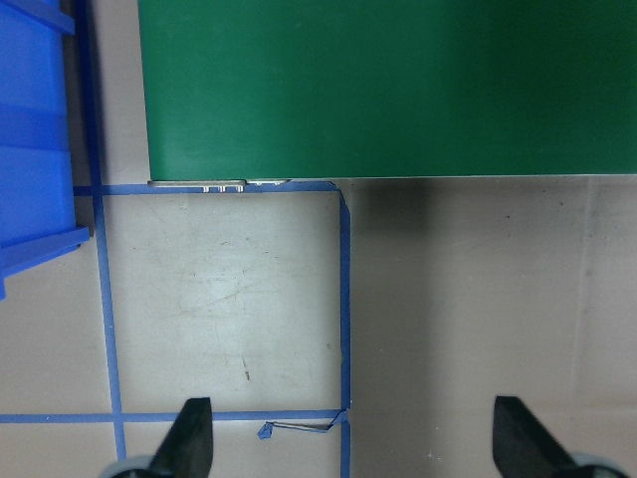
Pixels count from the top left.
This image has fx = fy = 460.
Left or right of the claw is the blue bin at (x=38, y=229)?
left

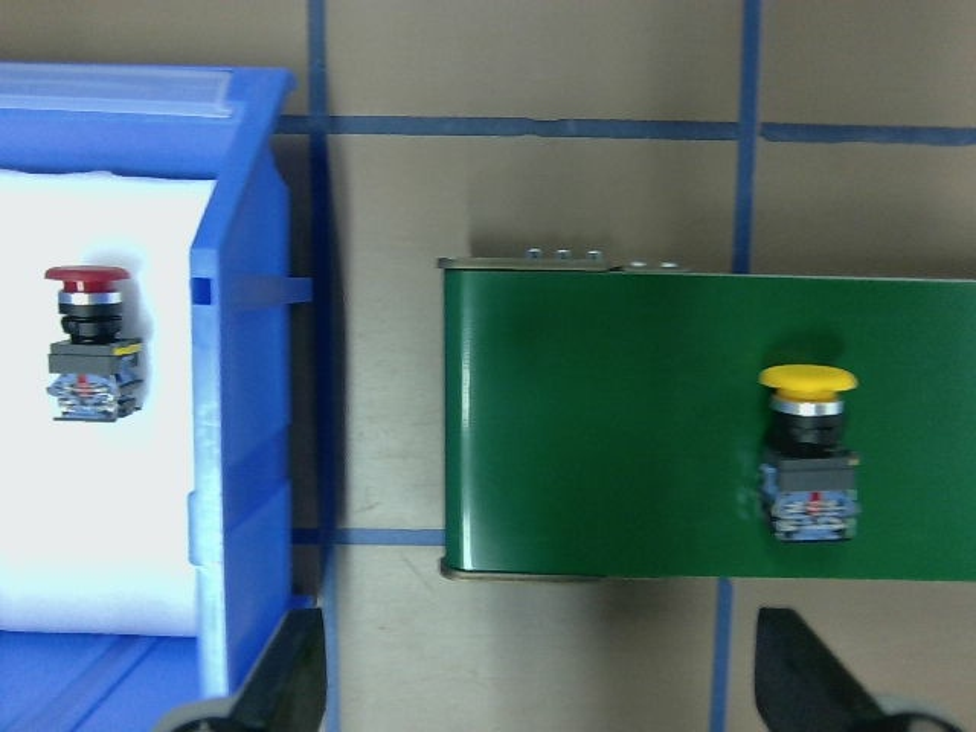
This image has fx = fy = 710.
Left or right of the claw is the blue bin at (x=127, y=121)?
left

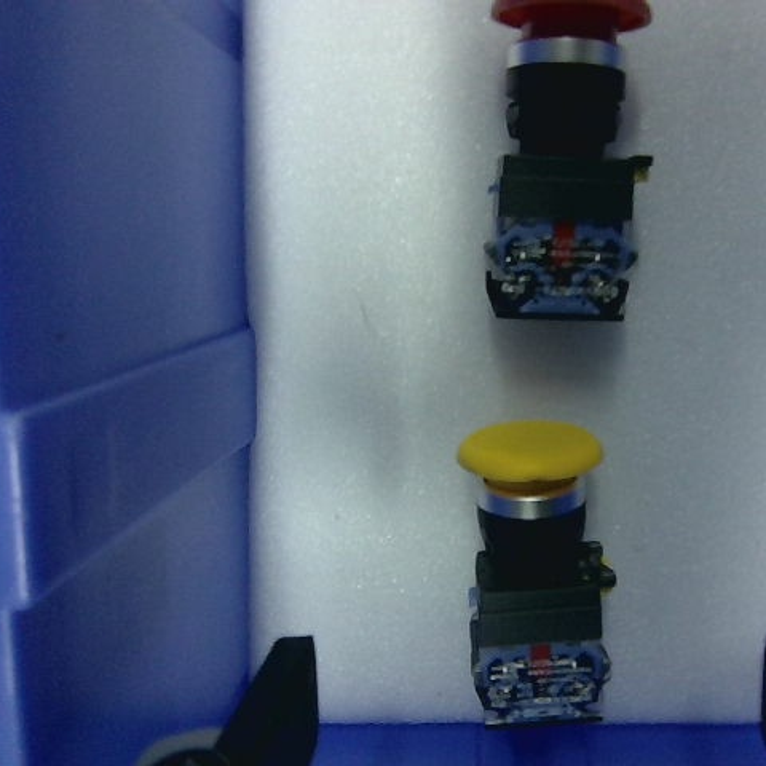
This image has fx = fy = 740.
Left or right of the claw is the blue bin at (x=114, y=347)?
left

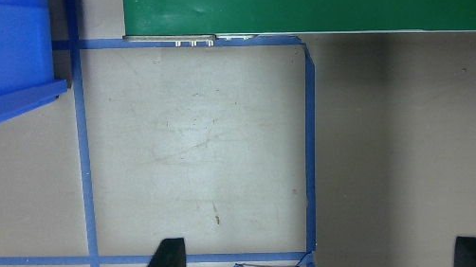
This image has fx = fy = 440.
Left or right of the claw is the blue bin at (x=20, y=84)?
left

